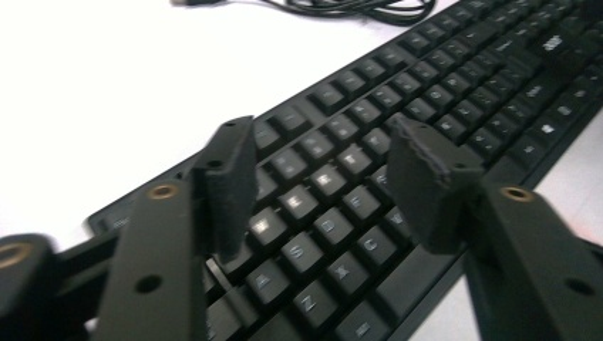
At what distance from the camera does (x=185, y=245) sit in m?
0.063

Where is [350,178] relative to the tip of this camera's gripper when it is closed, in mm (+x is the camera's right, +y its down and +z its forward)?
(20, 9, 48)

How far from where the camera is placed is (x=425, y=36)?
0.708 ft

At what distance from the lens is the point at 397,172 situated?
0.101 meters

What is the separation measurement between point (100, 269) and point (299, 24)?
9.15 inches

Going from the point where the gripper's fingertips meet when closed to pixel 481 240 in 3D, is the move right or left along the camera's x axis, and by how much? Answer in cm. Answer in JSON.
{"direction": "right", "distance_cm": 3.6}

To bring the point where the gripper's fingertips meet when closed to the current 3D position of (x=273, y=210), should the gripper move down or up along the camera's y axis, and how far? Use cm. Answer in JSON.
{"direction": "down", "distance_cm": 2.3}

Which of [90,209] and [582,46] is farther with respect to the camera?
[582,46]

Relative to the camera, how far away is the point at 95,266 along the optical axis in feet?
0.232

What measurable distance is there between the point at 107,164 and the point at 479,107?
0.723ft

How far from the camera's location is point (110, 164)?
170mm

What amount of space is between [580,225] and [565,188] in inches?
0.93

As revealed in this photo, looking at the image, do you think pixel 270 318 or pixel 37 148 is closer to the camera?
pixel 270 318

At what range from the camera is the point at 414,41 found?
21.0cm

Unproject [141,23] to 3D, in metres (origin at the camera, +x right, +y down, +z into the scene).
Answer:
(-0.122, -0.113, 0.234)

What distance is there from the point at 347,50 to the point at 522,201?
7.66 inches

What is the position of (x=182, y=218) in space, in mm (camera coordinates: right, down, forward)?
(-27, 11, 70)

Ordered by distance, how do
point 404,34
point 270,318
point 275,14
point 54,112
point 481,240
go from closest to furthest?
1. point 481,240
2. point 270,318
3. point 54,112
4. point 404,34
5. point 275,14

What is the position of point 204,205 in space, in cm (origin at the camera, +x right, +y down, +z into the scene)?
(-2.6, 0.9, 8.2)

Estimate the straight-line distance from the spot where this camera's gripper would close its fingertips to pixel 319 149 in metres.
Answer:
0.053

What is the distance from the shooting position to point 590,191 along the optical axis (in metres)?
0.187

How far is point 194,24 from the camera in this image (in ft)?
0.781

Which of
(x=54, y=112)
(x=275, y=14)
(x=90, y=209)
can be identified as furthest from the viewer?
(x=275, y=14)

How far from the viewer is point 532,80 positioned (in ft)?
0.682

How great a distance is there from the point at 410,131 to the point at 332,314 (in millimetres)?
78

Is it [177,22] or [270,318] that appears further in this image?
[177,22]

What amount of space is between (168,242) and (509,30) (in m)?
0.276
